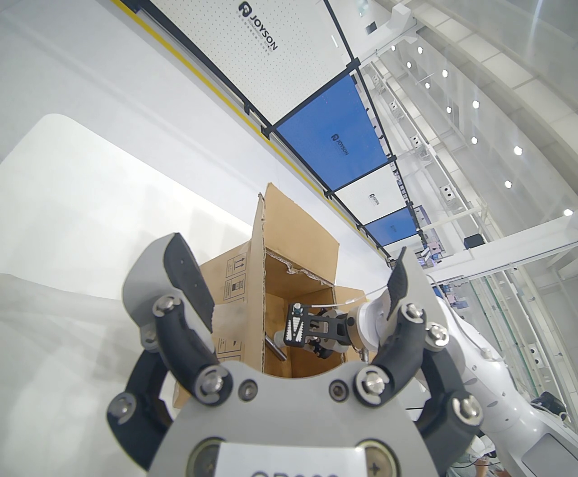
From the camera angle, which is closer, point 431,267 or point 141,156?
point 141,156

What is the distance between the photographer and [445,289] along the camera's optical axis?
6.59m

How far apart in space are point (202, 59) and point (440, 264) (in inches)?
282.58

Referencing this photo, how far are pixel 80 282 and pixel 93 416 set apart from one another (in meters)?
0.17

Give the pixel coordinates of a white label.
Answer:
(289, 460)

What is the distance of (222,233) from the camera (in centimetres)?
52.9

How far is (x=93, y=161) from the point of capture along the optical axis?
0.35 m

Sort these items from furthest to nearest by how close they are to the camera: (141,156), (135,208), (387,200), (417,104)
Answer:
(417,104) > (387,200) > (141,156) > (135,208)

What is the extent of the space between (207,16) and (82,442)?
7.805 ft

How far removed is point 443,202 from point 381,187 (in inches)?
169.44

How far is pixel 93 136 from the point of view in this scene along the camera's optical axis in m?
0.36

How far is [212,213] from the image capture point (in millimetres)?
528

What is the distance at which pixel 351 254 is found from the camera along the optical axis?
11.034 feet

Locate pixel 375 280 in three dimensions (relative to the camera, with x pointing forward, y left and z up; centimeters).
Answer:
(396.0, -146.2, -78.0)

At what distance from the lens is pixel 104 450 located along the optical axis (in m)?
0.23

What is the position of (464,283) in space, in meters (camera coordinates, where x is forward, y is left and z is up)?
(6.626, -5.332, -1.432)

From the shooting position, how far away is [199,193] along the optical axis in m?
1.33

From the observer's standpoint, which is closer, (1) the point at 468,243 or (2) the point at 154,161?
(2) the point at 154,161
